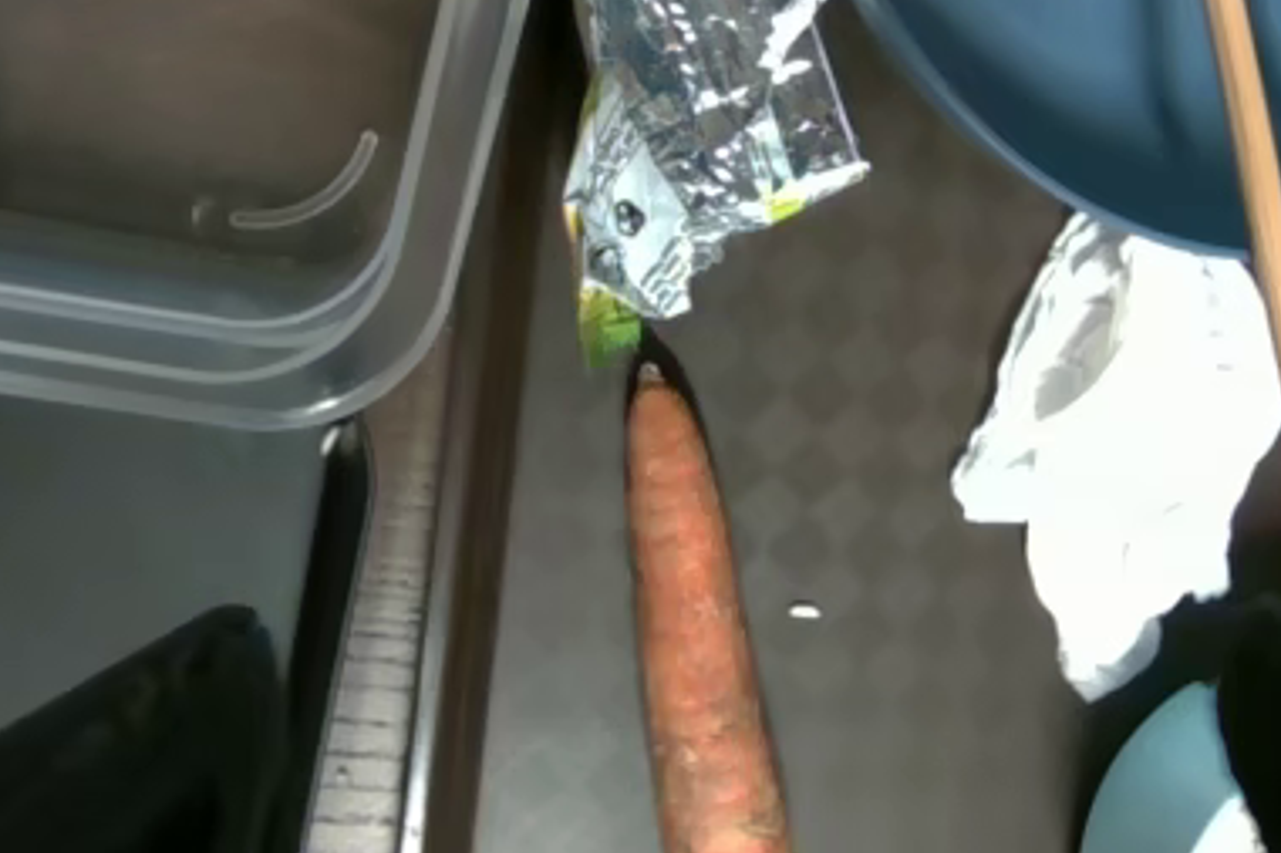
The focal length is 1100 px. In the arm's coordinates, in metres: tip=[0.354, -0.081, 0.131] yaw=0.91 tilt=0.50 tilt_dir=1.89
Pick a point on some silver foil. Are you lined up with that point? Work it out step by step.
Silver foil: at (719, 143)
Going straight down, the gripper lands at: (542, 406)
Gap right in the picture: about 0.035 m
Gap up in the picture: about 0.054 m
Picture right, in the arm's axes = (cos(yaw), sin(yaw)) = (cos(0.91), sin(0.91)) = (0.614, 0.790)
Picture up, in the arm's axes = (-sin(yaw), cos(yaw)) = (-0.790, 0.614)
Move = gap right * picture right + gap up * picture up = 0.035 * (0.614, 0.790) + 0.054 * (-0.790, 0.614) = (-0.021, 0.061) m
New position = tip + move = (0.354, -0.081) + (-0.021, 0.061) = (0.333, -0.020) m
Distance to move = sqrt((-0.021)^2 + 0.061^2) = 0.065 m
Lined up (within 0.02 m)? 0.065 >= 0.02, so no
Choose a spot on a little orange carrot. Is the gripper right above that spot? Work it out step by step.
Little orange carrot: at (719, 800)
Going straight down, the gripper lands at: (542, 406)
Gap right in the picture: about 0.032 m
Gap up in the picture: about -0.077 m
Picture right, in the arm's axes = (cos(yaw), sin(yaw)) = (cos(0.91), sin(0.91)) = (0.614, 0.790)
Picture up, in the arm's axes = (-sin(yaw), cos(yaw)) = (-0.790, 0.614)
Move = gap right * picture right + gap up * picture up = 0.032 * (0.614, 0.790) + (-0.077) * (-0.790, 0.614) = (0.080, -0.022) m
New position = tip + move = (0.354, -0.081) + (0.080, -0.022) = (0.434, -0.103) m
Distance to move = sqrt(0.080^2 + (-0.022)^2) = 0.083 m
Lined up (within 0.02 m)? 0.083 >= 0.02, so no
